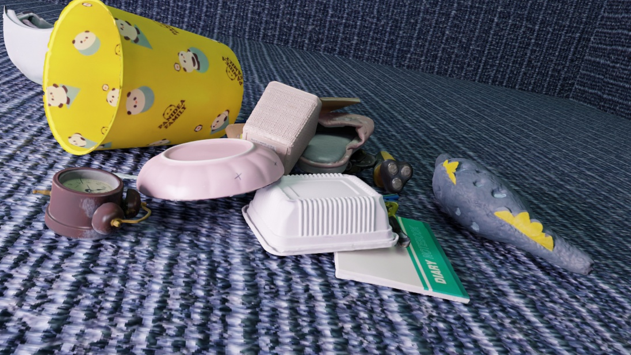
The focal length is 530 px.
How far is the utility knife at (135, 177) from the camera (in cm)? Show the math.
Edge pixels: (112, 172), (238, 194)
Actual span across the line of sight ≈ 17.8 cm
Span in pixels = √((238 - 112)² + (194 - 172)²) = 128 px
Depth = focal length × actual span / span in pixels = 530 × 17.8 / 128 = 73.7 cm
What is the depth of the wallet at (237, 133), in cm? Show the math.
Edge pixels: (228, 125), (293, 167)
Actual span across the line of sight ≈ 12.4 cm
Span in pixels = √((293 - 228)² + (167 - 125)²) = 77 px
Depth = focal length × actual span / span in pixels = 530 × 12.4 / 77 = 85.4 cm
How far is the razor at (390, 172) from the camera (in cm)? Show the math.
Edge pixels: (376, 156), (412, 175)
Actual span across the line of sight ≈ 7.3 cm
Span in pixels = √((412 - 376)² + (175 - 156)²) = 41 px
Depth = focal length × actual span / span in pixels = 530 × 7.3 / 41 = 94.4 cm
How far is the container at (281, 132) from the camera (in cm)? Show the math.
Edge pixels: (319, 98), (282, 162)
Actual span across the line of sight ≈ 11.2 cm
Span in pixels = √((319 - 282)² + (162 - 98)²) = 74 px
Depth = focal length × actual span / span in pixels = 530 × 11.2 / 74 = 80.2 cm
